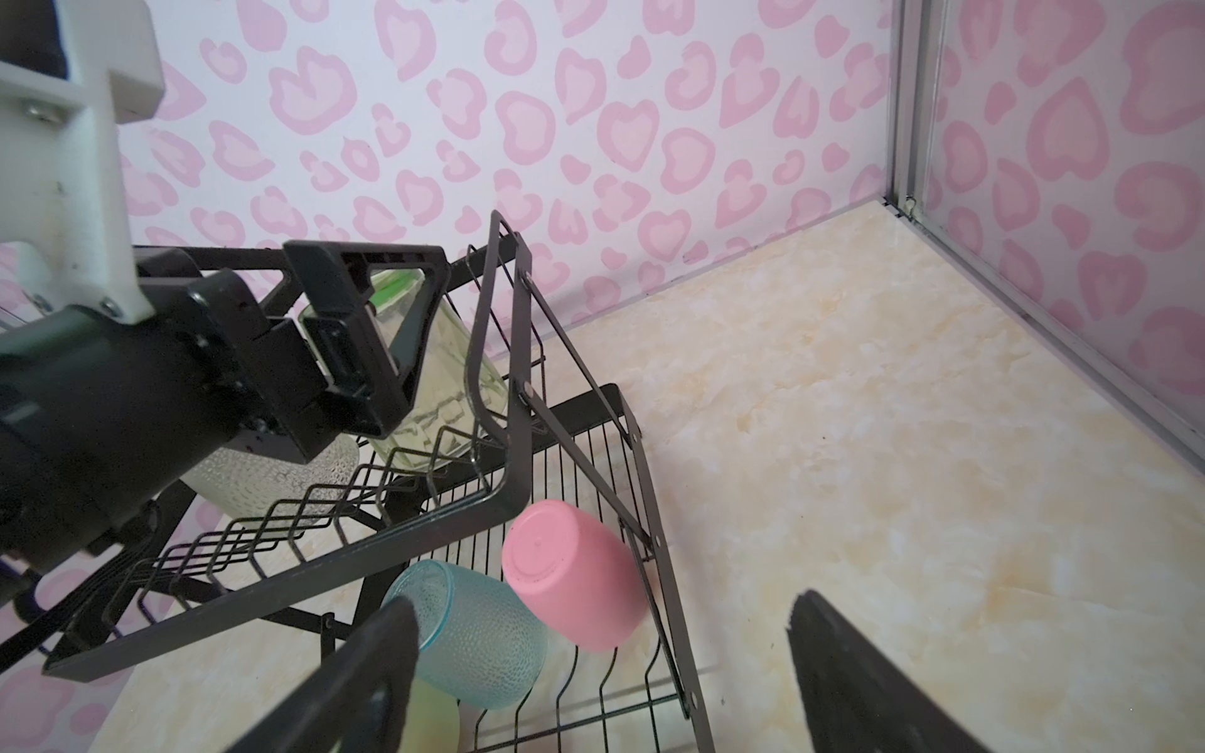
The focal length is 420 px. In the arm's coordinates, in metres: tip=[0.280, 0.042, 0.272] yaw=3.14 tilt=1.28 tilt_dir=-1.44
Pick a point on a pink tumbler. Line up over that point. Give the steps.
Pink tumbler: at (571, 571)
Where the gripper would land: (772, 749)
Error right in the image ~ -0.080 m
Error up in the image ~ 0.074 m
Image right, in the arm's axes = (cos(yaw), sin(yaw)) = (cos(3.14), sin(3.14)) = (-1.000, 0.002)
Image up, in the arm's axes = (-sin(yaw), cos(yaw)) = (-0.002, -1.000)
Move = error right * image right + error up * image up = -0.080 * (-1.000, 0.002) + 0.074 * (-0.002, -1.000) = (0.080, -0.074) m
Goal = tip + move = (0.280, 0.042) + (0.080, -0.074) = (0.360, -0.032) m
Length of the move = sqrt(0.080**2 + (-0.074)**2) = 0.109 m
Already lined up (within 0.02 m)? 0.109 >= 0.02, so no
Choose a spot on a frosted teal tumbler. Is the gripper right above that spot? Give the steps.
Frosted teal tumbler: at (483, 639)
Where the gripper would land: (772, 749)
Error right in the image ~ -0.159 m
Error up in the image ~ 0.054 m
Image right, in the arm's axes = (cos(yaw), sin(yaw)) = (cos(3.14), sin(3.14)) = (-1.000, 0.002)
Image up, in the arm's axes = (-sin(yaw), cos(yaw)) = (-0.002, -1.000)
Move = error right * image right + error up * image up = -0.159 * (-1.000, 0.002) + 0.054 * (-0.002, -1.000) = (0.159, -0.054) m
Goal = tip + move = (0.280, 0.042) + (0.159, -0.054) = (0.439, -0.012) m
Length of the move = sqrt(0.159**2 + (-0.054)**2) = 0.168 m
Lined up (within 0.02 m)? 0.168 >= 0.02, so no
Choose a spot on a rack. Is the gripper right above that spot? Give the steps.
Rack: at (148, 589)
Where the gripper would land: (772, 749)
Error right in the image ~ -0.298 m
Error up in the image ~ 0.063 m
Image right, in the arm's axes = (cos(yaw), sin(yaw)) = (cos(3.14), sin(3.14)) = (-1.000, 0.002)
Image up, in the arm's axes = (-sin(yaw), cos(yaw)) = (-0.002, -1.000)
Move = error right * image right + error up * image up = -0.298 * (-1.000, 0.002) + 0.063 * (-0.002, -1.000) = (0.298, -0.064) m
Goal = tip + move = (0.280, 0.042) + (0.298, -0.064) = (0.578, -0.022) m
Length of the move = sqrt(0.298**2 + (-0.064)**2) = 0.305 m
Lined up (within 0.02 m)? 0.305 >= 0.02, so no
